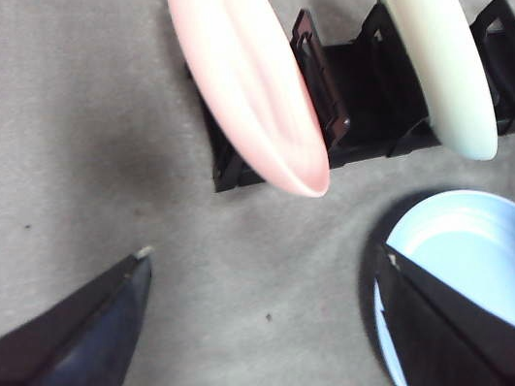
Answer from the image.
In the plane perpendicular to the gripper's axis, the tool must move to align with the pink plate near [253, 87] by 0.9 cm left and 0.5 cm up.
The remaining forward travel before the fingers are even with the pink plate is 20.7 cm.
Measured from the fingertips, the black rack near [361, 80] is 31.6 cm away.
